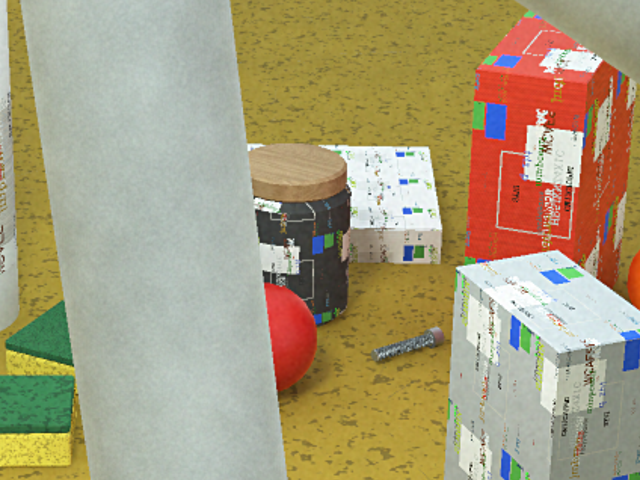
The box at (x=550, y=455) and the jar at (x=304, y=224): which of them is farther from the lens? The jar.
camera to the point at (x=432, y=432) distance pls 1.17 m.
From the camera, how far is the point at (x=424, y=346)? 1.26 m.
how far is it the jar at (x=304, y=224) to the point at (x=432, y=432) 0.17 m.
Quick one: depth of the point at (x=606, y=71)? 1.20 m.
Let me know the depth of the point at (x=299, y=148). 1.29 m.
